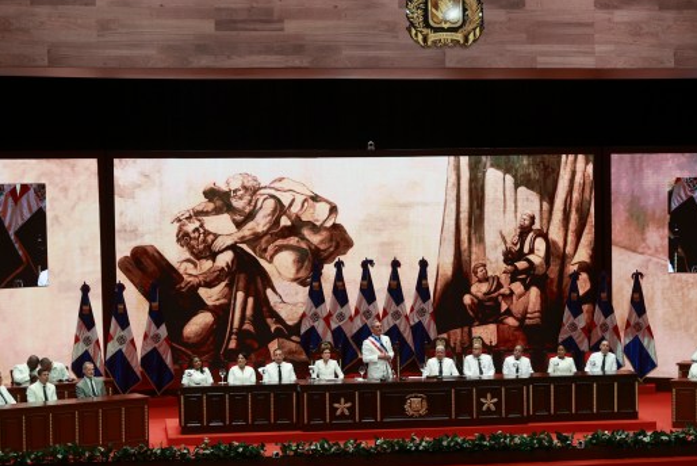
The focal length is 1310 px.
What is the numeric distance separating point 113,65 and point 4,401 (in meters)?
4.54

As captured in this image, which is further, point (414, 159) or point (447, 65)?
point (414, 159)

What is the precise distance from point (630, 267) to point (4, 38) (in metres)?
10.6

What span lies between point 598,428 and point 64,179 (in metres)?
8.98

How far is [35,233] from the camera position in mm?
20285

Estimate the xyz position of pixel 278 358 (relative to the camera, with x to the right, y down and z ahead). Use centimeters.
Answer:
(-99, 177, 1864)

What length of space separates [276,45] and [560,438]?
6139mm

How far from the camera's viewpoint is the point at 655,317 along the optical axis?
21.5 metres

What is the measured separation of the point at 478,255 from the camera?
2153 centimetres

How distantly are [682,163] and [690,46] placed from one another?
4.39 m

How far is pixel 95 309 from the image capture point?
20637mm

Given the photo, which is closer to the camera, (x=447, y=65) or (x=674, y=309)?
(x=447, y=65)

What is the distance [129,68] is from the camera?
16.9 m

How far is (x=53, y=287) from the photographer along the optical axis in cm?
2038

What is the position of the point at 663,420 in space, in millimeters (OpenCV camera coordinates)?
(4590, 2729, 18873)

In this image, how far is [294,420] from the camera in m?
17.7

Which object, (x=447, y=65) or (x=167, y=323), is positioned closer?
(x=447, y=65)

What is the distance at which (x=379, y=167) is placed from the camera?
21.4 m

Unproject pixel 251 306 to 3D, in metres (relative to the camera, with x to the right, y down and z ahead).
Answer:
(-1.57, 1.19, 21.29)

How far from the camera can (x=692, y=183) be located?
21256 mm

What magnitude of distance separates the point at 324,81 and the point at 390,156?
1.62 meters
